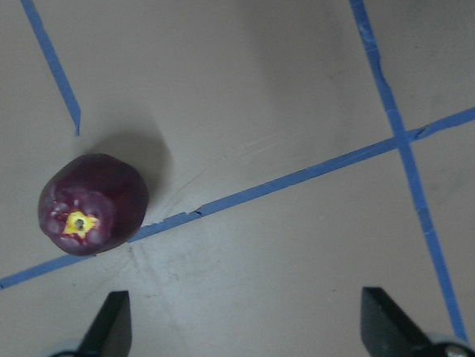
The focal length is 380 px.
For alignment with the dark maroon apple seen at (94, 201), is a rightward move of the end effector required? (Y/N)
N.
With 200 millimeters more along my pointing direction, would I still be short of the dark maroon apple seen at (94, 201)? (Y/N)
N.
